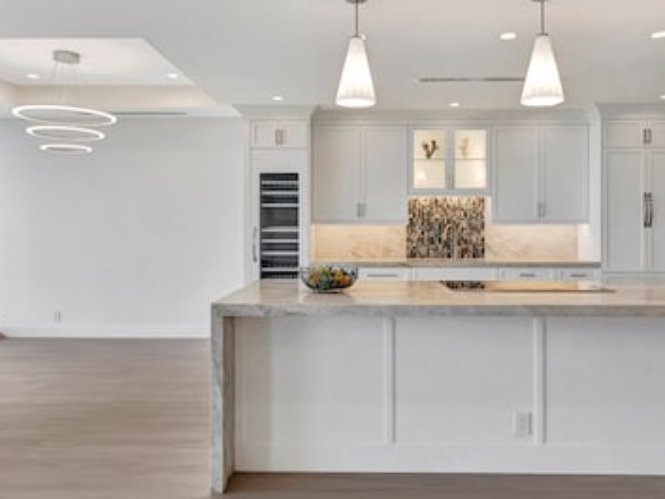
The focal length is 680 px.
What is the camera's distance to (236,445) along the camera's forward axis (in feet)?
11.5

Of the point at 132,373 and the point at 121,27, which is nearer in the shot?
the point at 121,27

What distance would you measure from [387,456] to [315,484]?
393mm

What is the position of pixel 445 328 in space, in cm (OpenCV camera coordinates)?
(57, 40, 343)

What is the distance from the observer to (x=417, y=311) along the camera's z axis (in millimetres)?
3087

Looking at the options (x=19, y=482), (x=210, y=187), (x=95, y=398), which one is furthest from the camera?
(x=210, y=187)

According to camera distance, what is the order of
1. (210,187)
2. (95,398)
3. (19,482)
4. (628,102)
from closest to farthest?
1. (19,482)
2. (95,398)
3. (628,102)
4. (210,187)

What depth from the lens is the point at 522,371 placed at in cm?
342

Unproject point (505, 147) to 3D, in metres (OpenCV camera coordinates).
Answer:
(1.74, -1.02, 6.73)

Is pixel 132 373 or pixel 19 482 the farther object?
pixel 132 373

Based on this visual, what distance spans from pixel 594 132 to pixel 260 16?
4.06 m

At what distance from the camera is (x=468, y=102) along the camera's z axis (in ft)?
20.3

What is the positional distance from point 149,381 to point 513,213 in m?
3.76

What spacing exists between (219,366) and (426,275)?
3.46 meters

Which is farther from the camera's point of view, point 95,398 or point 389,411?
point 95,398

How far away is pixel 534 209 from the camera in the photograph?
6724 millimetres

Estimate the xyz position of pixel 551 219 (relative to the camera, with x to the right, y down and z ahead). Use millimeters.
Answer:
(2185, -304, 6716)

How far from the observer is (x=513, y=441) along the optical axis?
11.3 feet

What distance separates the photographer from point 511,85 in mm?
5450

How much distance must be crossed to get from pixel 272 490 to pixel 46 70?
15.3 ft

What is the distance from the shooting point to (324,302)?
10.5ft

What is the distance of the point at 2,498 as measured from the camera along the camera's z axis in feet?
10.6

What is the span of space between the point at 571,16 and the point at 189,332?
5.43m
